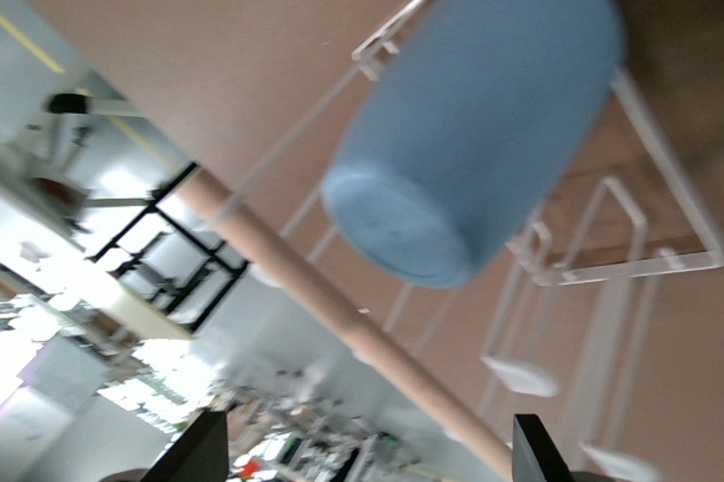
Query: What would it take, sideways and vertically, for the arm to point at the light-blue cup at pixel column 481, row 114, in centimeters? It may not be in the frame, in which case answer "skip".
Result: 3.5 centimeters right, 10.3 centimeters up
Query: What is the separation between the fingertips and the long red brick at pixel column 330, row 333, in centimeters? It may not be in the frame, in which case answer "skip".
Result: skip
